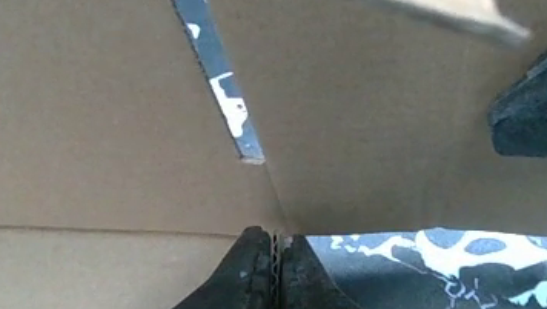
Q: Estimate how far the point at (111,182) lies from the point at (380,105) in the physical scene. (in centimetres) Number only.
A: 6
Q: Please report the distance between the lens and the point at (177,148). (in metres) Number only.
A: 0.13
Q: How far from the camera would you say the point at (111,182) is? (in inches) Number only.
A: 6
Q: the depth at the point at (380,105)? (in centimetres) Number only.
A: 11
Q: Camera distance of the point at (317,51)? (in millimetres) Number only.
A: 97
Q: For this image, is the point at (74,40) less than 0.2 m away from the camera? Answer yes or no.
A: yes
